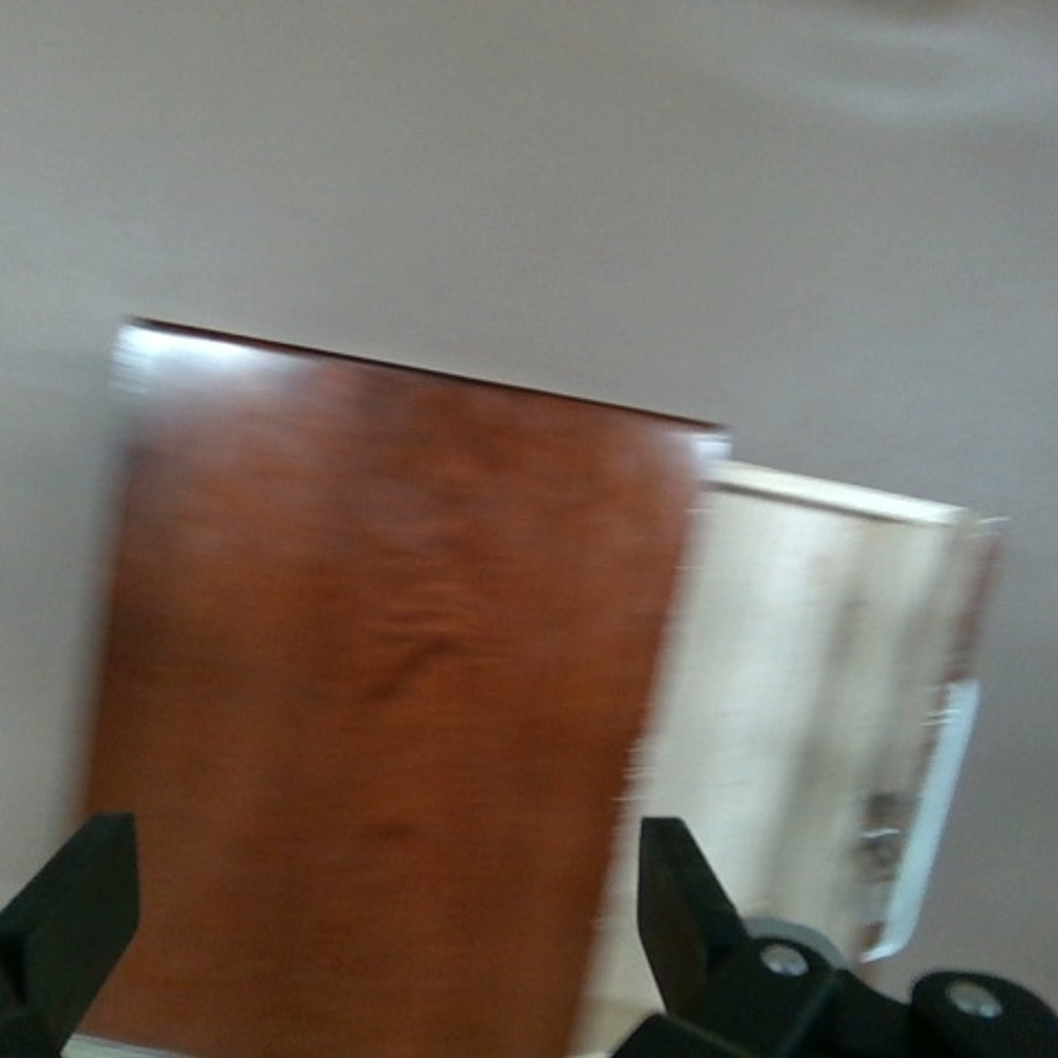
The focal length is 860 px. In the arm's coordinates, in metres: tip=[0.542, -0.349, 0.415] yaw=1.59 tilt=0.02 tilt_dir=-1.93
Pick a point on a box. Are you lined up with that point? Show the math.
Box: at (391, 662)
Where the gripper would land: (429, 641)
Error right in the image ≈ -0.017 m
Error up in the image ≈ -0.009 m
Image right, in the arm's axes = (cos(yaw), sin(yaw)) = (cos(1.59), sin(1.59)) = (-0.019, 1.000)
Image up, in the arm's axes = (-sin(yaw), cos(yaw)) = (-1.000, -0.019)
Move = error right * image right + error up * image up = -0.017 * (-0.019, 1.000) + (-0.009) * (-1.000, -0.019) = (0.009, -0.017) m
Goal = tip + move = (0.542, -0.349) + (0.009, -0.017) = (0.551, -0.366) m
Length of the move = sqrt(0.009^2 + (-0.017)^2) = 0.019 m
Lined up (within 0.02 m)? 0.019 < 0.02, so yes
